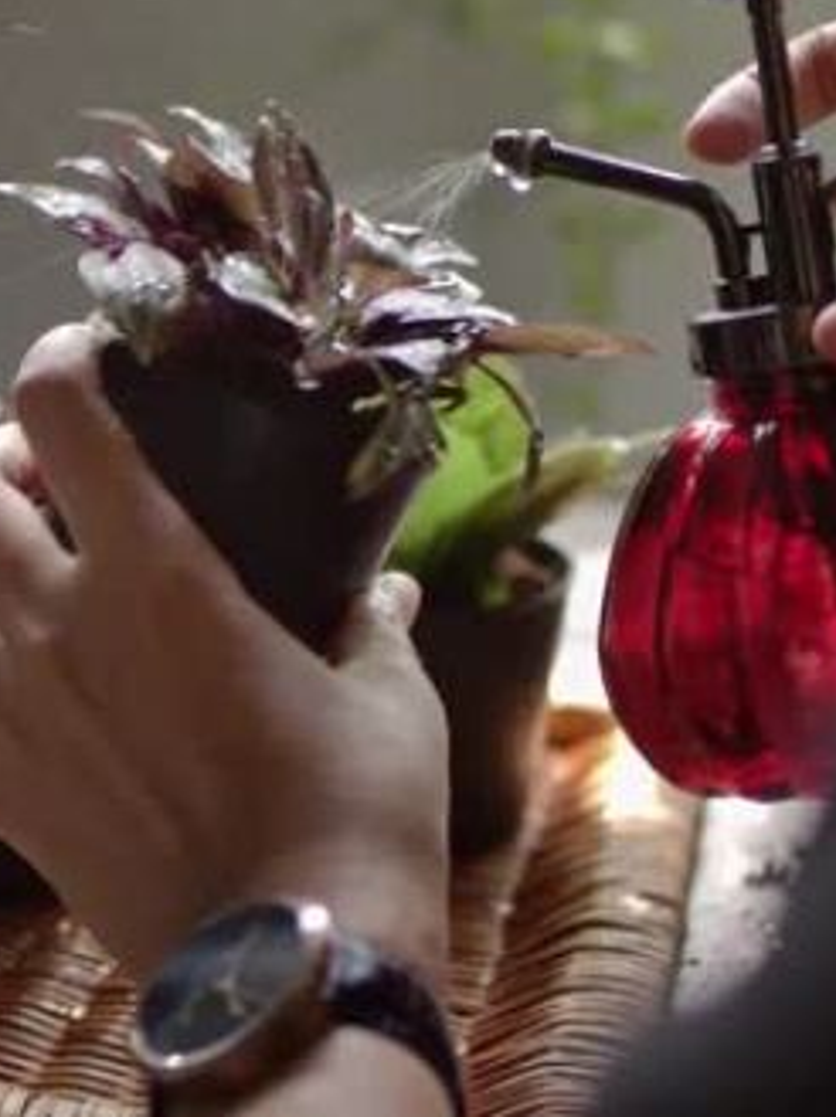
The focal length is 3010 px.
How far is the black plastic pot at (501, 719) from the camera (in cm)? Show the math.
Endpoints: (517, 546), (462, 862)
Actual span ≈ 9.9 cm
Span in the image = √((517 - 462)² + (862 - 546)²) = 321 px
Distance from the camera = focal length × actual span / span in the image = 3010 × 9.9 / 321 = 92.8 cm
